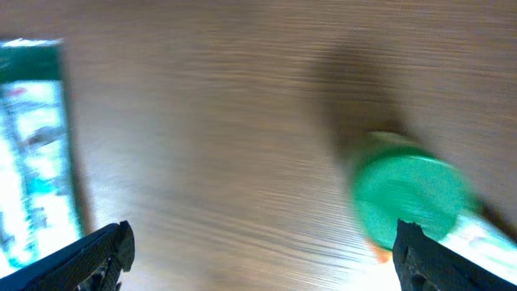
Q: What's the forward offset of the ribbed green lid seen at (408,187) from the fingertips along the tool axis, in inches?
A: approximately 2.3 inches
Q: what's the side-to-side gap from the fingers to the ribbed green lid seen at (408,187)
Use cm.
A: right: 9.0 centimetres
